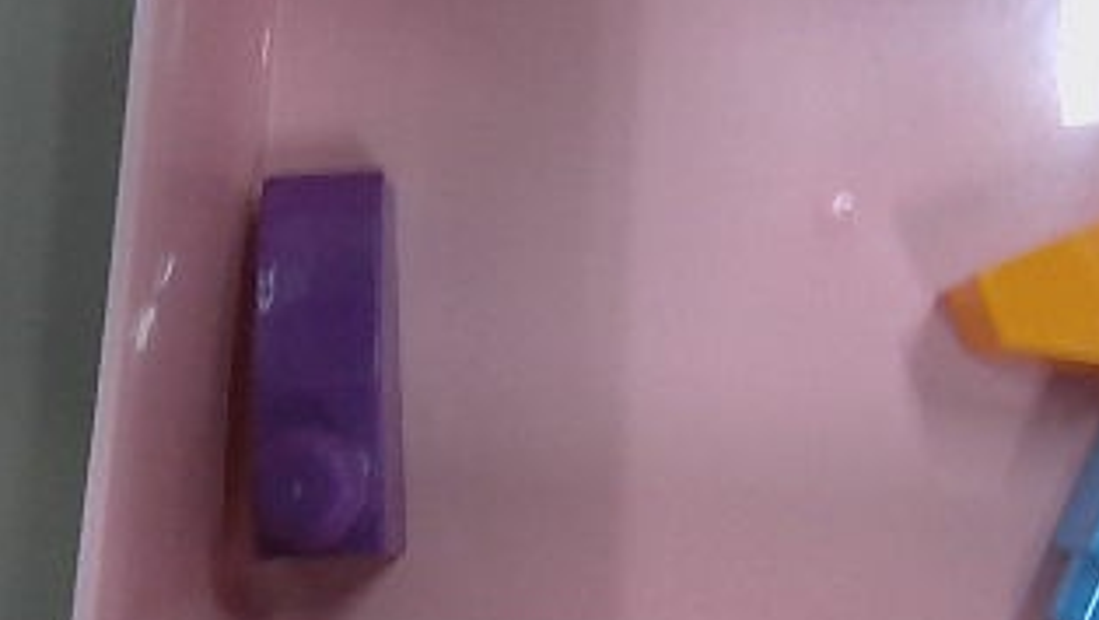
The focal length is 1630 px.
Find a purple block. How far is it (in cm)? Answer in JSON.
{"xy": [323, 345], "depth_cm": 38.8}
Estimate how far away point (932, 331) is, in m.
0.429
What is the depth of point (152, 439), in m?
0.344
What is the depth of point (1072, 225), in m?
0.432
